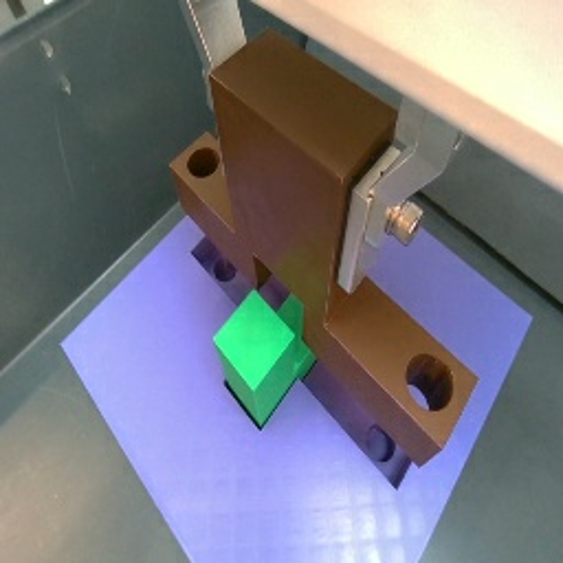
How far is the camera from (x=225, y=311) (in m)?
0.239

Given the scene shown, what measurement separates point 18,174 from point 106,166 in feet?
0.204

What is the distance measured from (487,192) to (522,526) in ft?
0.657

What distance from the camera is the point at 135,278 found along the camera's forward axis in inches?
9.88

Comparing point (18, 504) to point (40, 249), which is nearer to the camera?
point (18, 504)

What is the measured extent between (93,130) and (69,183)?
37mm

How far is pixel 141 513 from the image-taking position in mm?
238

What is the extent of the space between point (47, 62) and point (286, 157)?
0.710ft

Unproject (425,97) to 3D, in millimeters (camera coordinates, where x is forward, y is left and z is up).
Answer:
(68, -30, 27)

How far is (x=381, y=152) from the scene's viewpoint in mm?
112

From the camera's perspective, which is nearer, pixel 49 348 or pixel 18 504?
pixel 18 504

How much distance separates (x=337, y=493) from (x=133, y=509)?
0.146m

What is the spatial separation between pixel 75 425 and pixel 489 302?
0.312m

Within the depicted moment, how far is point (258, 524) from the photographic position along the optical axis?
0.188 meters

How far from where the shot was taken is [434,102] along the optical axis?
6.7cm

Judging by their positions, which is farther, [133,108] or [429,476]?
[133,108]

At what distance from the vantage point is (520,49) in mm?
58

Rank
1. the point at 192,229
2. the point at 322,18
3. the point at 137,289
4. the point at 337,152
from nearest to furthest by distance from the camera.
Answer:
the point at 322,18, the point at 337,152, the point at 137,289, the point at 192,229

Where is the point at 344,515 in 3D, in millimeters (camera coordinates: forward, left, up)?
(189, -38, -98)

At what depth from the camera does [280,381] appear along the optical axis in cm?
19.0

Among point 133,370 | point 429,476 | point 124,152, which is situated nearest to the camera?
point 429,476

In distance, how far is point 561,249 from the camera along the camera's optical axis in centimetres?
28.2

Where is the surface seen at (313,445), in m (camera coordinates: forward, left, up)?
(0.204, -0.023, -0.073)
